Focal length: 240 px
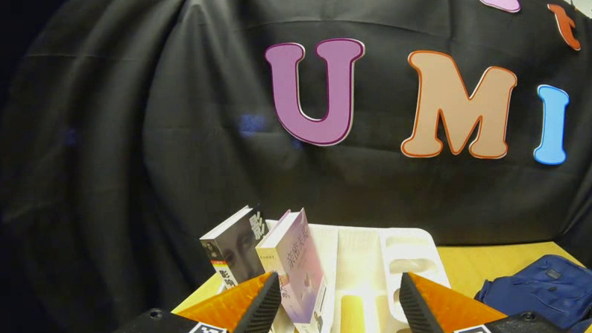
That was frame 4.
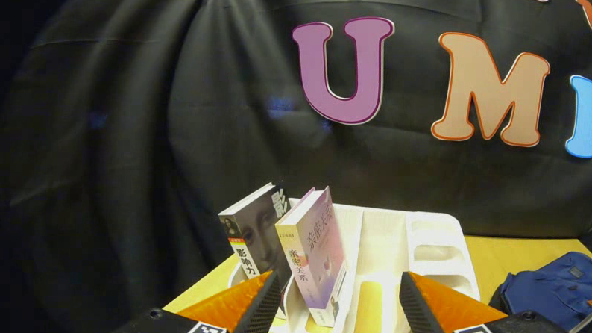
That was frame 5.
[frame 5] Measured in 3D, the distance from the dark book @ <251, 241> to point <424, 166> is 48 cm.
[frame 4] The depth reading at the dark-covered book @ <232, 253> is 32 cm.
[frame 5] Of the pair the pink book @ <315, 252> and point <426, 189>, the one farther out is point <426, 189>.
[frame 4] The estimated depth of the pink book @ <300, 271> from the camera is 34 cm.
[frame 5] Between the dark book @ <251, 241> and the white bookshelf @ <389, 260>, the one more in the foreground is the dark book.
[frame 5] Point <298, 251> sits 29 cm from the camera.
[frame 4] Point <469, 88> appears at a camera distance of 45 cm.
